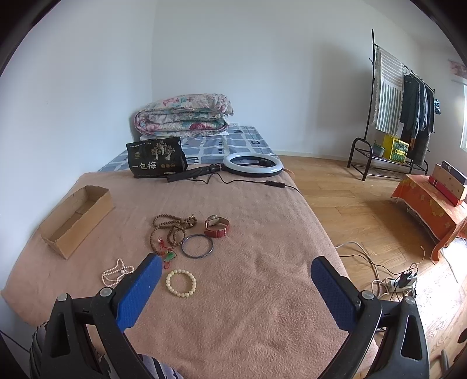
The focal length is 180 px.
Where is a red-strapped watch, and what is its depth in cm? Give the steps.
Location: (213, 220)
Endpoints: (204, 226), (228, 226)
Span in the image = 228 - 204 = 24 px
Physical span: about 5.9 cm
Distance from the camera = focal length * physical span / span in the image = 180 * 5.9 / 24 = 44.2 cm
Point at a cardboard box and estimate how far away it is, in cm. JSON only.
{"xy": [85, 217], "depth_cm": 36.2}
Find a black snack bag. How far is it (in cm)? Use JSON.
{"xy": [151, 158], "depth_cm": 62.5}
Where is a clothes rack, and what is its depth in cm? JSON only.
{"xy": [367, 153], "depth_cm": 148.0}
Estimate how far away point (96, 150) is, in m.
0.774
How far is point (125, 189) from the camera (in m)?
0.591
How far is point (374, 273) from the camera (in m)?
0.628
